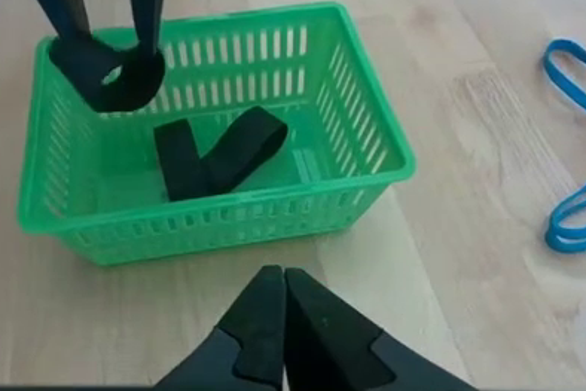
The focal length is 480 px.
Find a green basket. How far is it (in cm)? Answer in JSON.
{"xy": [322, 112], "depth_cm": 26.1}
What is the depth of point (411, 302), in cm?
21.2
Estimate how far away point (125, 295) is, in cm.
21.8
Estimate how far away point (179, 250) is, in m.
0.22
